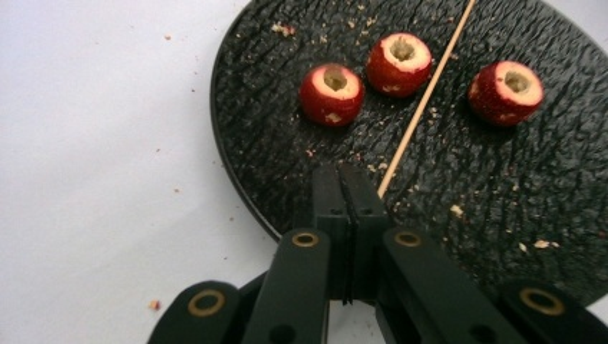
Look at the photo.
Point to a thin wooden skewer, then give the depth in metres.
(x=426, y=98), 0.16 metres
